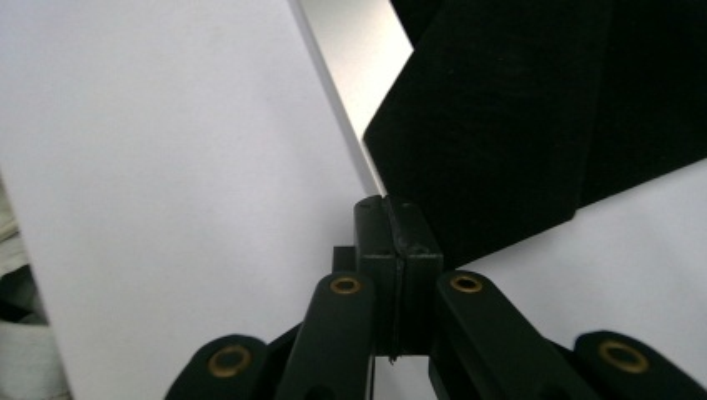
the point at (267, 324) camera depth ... 4.2 inches
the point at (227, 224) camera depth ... 4.5 inches
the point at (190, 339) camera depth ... 4.2 inches
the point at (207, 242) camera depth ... 4.4 inches
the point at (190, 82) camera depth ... 4.9 inches
